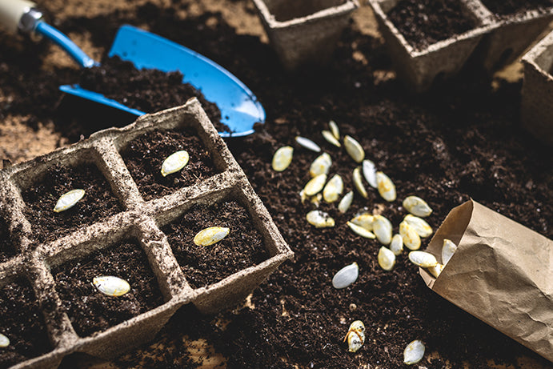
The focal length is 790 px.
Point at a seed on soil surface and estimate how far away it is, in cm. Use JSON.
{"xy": [111, 285], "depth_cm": 38.1}
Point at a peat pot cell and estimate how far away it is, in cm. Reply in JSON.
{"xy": [100, 303], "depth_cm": 37.7}
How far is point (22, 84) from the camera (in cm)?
50.7
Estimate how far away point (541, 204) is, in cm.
46.6
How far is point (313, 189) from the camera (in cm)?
46.7
